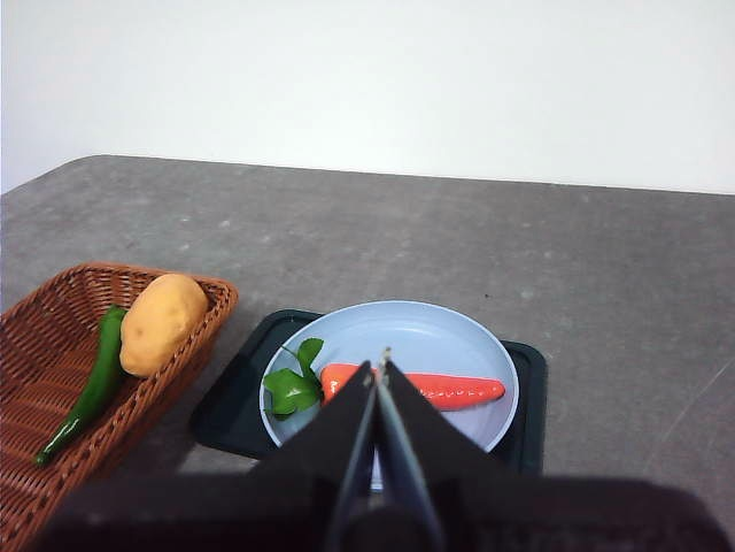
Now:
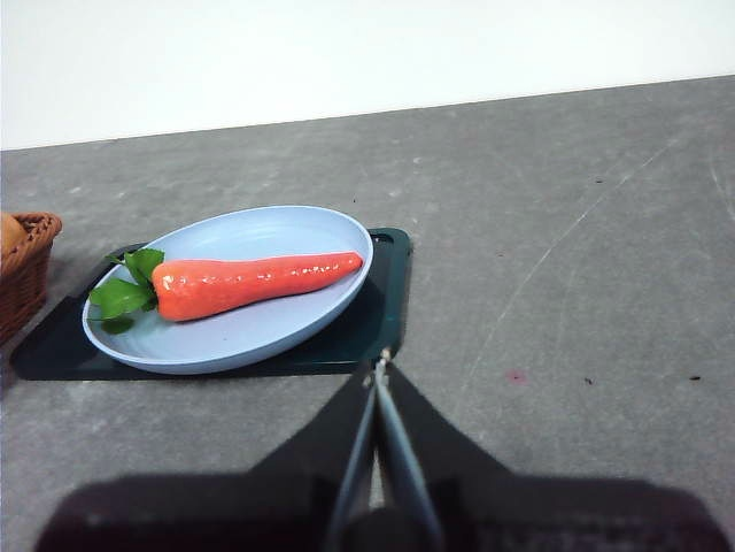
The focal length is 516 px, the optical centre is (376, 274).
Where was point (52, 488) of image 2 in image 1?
out of view
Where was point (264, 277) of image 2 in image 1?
hidden
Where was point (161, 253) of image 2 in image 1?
[321, 342]
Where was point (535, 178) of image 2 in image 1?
[673, 308]
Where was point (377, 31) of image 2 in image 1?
[522, 108]
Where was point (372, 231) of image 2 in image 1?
[509, 346]
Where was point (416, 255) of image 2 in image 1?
[551, 382]
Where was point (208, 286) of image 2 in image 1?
hidden
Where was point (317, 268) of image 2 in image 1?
[465, 392]
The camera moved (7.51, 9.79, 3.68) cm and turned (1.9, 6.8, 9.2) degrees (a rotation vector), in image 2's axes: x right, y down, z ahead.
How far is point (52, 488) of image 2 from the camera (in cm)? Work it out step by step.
Same point in image 1: out of view, so can't triangulate
Depth by eye ≈ 26.6 cm
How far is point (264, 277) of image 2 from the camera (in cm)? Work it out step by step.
Same point in image 1: hidden, so can't triangulate
Depth by eye ≈ 34.7 cm
